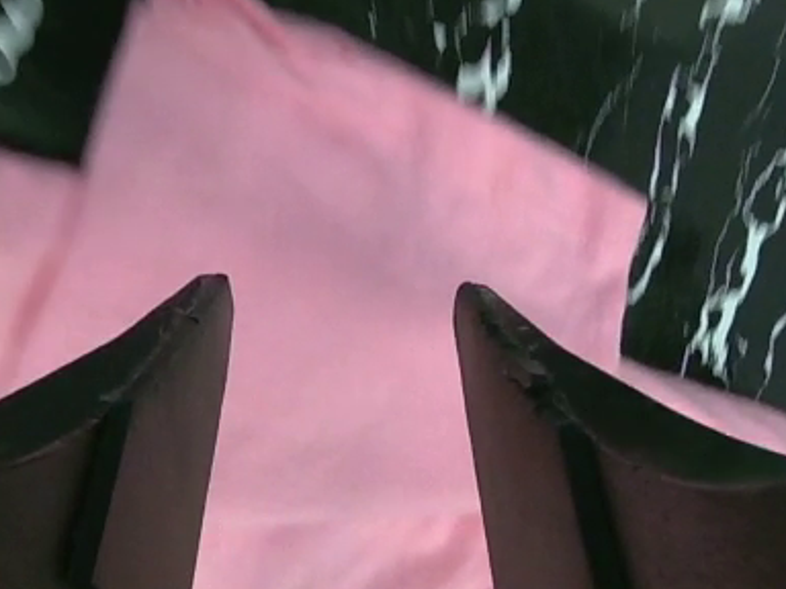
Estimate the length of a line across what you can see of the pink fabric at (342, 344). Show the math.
Physical span ≈ 16.6 cm
Edges: (199, 565), (488, 119)
Span in the image = √((488 - 199)² + (565 - 119)²) = 531 px
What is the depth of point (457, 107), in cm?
24.3
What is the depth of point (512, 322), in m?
0.12
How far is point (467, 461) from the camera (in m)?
0.26
